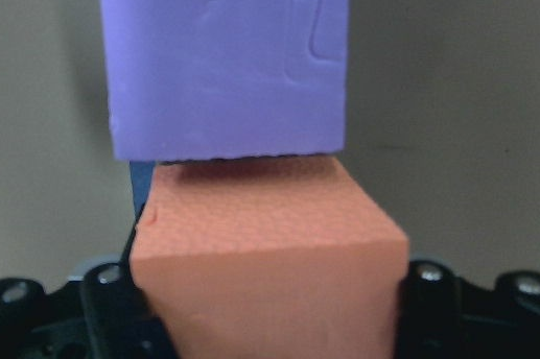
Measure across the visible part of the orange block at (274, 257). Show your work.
True size ≈ 6.1 cm
Edge pixels: (131, 257), (407, 257)
Size in pixels = 407 − 131 = 276 px
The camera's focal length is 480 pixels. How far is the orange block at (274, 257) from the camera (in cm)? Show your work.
Distance from the camera = focal length × true size / size in pixels = 480 × 6.1 / 276 = 10.6 cm
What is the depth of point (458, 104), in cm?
17.9
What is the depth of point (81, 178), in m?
0.188
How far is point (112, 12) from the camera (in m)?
0.114
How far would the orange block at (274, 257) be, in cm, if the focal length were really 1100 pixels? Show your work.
Distance from the camera = focal length × true size / size in pixels = 1100 × 6.1 / 276 = 24.3 cm
